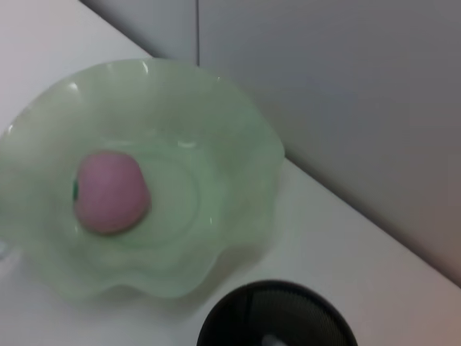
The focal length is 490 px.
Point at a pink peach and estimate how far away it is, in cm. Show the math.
Location: (110, 191)
Edge pixels: (93, 154), (123, 232)
Apparent span = √((123 − 93)² + (232 − 154)²) = 84 px
Actual span ≈ 6.4 cm
Depth = focal length × actual span ÷ apparent span = 490 × 6.4 ÷ 84 = 37.3 cm
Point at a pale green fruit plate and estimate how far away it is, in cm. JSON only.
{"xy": [243, 154], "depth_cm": 39.9}
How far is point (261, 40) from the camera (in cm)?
37.3
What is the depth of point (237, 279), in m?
0.376
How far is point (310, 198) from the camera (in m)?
0.413
